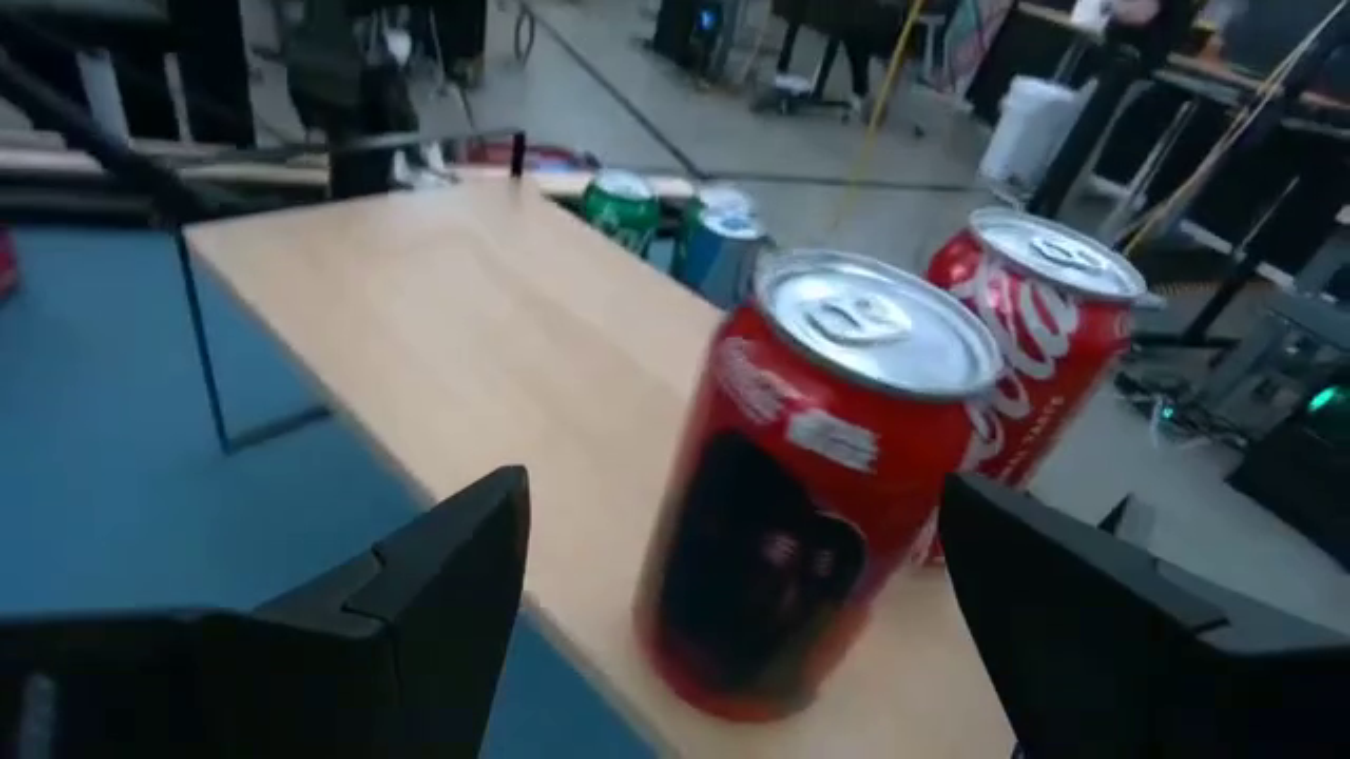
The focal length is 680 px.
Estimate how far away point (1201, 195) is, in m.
3.11
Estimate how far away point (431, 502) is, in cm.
23.9
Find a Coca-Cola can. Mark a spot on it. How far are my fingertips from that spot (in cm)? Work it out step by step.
Where the fingertips would meet: at (746, 500), depth ≈ 10.9 cm
Coca-Cola can: at (1047, 285), depth ≈ 19.4 cm
Ahead = object depth − fingertip depth = 19.4 − 10.9 = 8.5 cm
Right of the fingertips ≈ 9.5 cm
Down from the fingertips ≈ -4.7 cm
Distance = √(ahead² + right² + down²) = √(8.5² + 9.5² + (-4.7)²) = 13.6 cm
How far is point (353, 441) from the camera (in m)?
0.44
